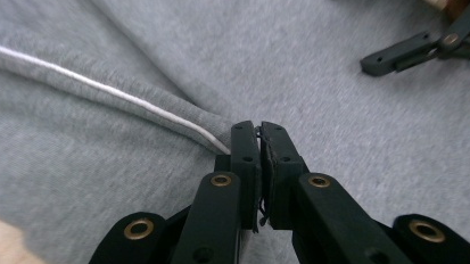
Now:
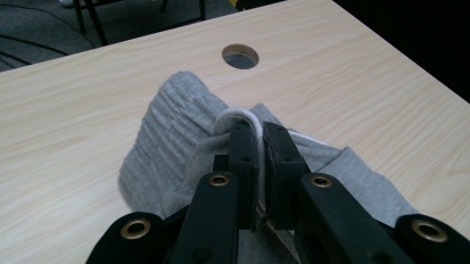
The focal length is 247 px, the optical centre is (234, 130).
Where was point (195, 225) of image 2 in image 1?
on the gripper
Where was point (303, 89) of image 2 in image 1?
out of view
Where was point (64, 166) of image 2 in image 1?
out of view
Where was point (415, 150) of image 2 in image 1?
out of view
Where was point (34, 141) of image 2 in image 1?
out of view
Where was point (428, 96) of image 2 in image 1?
out of view
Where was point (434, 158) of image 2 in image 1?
out of view
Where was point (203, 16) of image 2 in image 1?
out of view
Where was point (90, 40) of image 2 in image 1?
out of view
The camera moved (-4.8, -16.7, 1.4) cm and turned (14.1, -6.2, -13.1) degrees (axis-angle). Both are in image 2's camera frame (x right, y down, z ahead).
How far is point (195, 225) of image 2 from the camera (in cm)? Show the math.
Match in image 1: it moves with the camera, so can't triangulate
Depth ≈ 5.5 cm
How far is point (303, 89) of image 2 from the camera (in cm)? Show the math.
Match in image 1: out of view, so can't triangulate
Depth ≈ 31.2 cm
